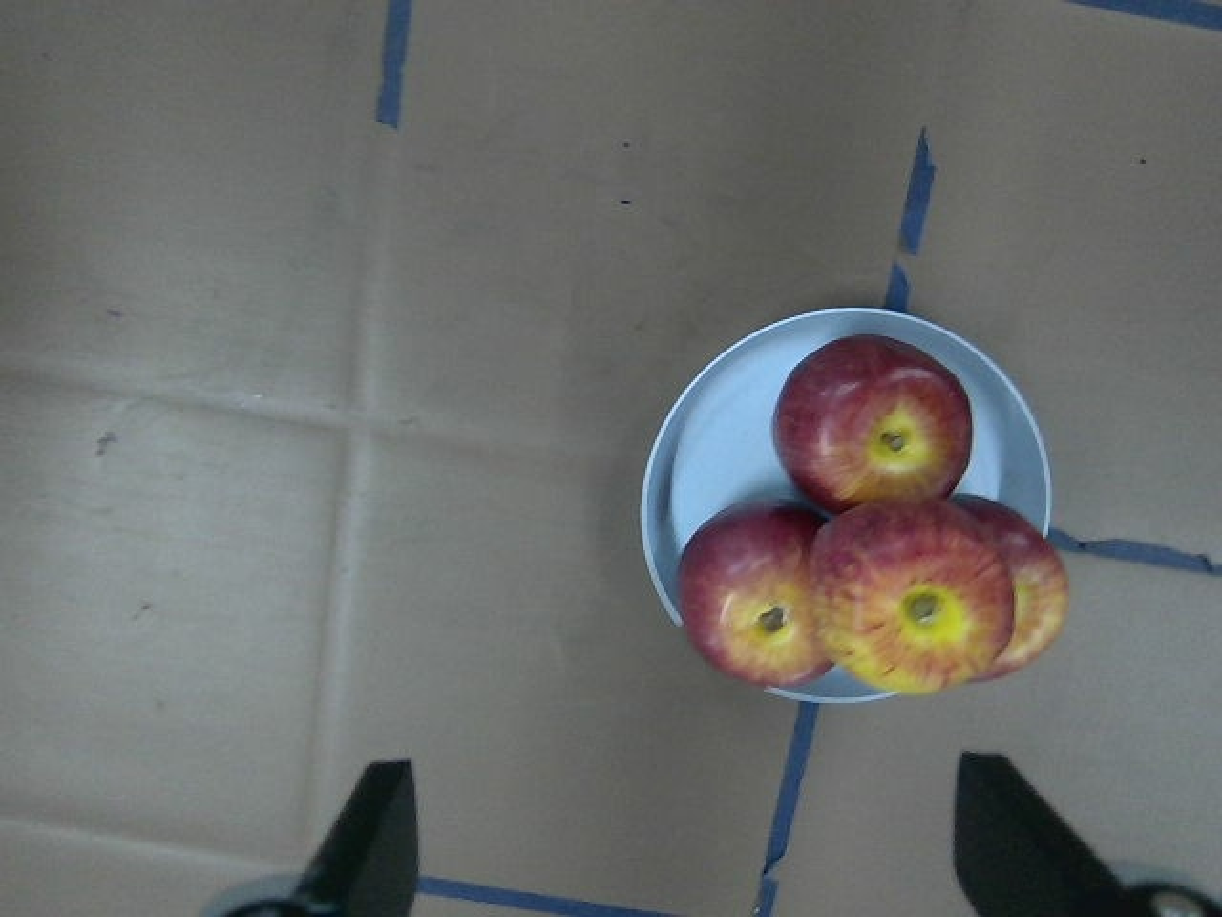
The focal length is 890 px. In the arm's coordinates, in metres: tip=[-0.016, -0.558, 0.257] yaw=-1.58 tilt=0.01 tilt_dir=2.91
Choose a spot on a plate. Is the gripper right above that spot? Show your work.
Plate: at (715, 459)
Spot straight below the gripper: (647, 523)
Offset right in the picture: about 0.033 m
Offset up in the picture: about 0.027 m
Picture right, in the arm's axes = (cos(yaw), sin(yaw)) = (cos(-1.58), sin(-1.58)) = (-0.009, -1.000)
Picture up, in the arm's axes = (-sin(yaw), cos(yaw)) = (1.000, -0.009)
Move = offset right * picture right + offset up * picture up = 0.033 * (-0.009, -1.000) + 0.027 * (1.000, -0.009) = (0.027, -0.033) m
Goal = tip + move = (-0.016, -0.558) + (0.027, -0.033) = (0.011, -0.591) m
Length of the move = sqrt(0.027^2 + (-0.033)^2) = 0.043 m
Lined up (within 0.02 m)? 0.043 >= 0.02, so no
